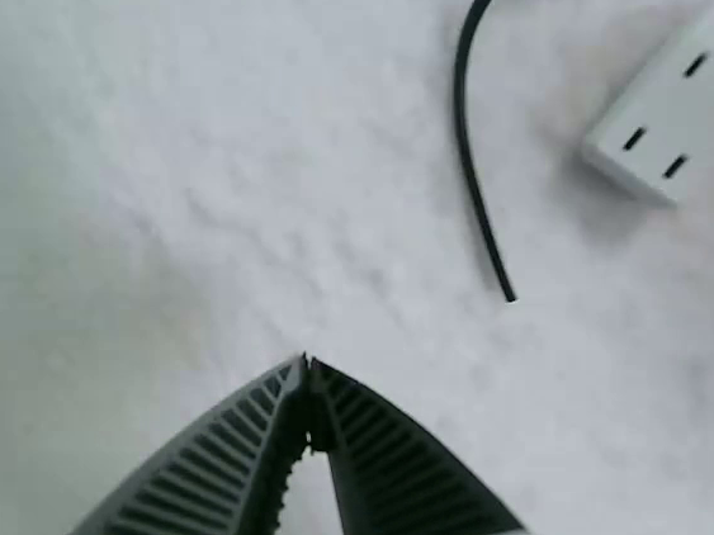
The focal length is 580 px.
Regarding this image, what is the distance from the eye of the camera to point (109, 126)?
0.164m

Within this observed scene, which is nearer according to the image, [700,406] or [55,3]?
[55,3]

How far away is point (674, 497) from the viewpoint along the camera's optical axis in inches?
7.26

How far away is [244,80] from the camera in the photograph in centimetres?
15.7

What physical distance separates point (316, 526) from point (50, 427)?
0.098 metres

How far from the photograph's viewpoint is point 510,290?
0.547ft

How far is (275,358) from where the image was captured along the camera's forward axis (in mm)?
181

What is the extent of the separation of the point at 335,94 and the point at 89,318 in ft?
0.349

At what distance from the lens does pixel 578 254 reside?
0.164 metres

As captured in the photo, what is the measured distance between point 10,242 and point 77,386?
0.170ft

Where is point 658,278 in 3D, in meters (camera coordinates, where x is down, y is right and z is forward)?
(0.003, 0.083, 0.164)

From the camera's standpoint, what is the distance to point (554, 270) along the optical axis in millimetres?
165

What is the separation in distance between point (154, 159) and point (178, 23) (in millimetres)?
38

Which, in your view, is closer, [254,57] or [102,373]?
[254,57]

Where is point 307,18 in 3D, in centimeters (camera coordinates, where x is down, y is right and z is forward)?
(-6.5, -1.3, 15.1)

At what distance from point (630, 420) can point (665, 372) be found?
1.8 centimetres

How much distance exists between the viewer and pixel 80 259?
0.584 feet

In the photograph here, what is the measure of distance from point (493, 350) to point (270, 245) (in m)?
0.073

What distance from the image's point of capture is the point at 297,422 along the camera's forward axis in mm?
113

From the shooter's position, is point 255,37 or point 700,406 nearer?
point 255,37

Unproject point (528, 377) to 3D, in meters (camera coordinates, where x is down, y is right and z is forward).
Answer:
(0.033, 0.051, 0.176)
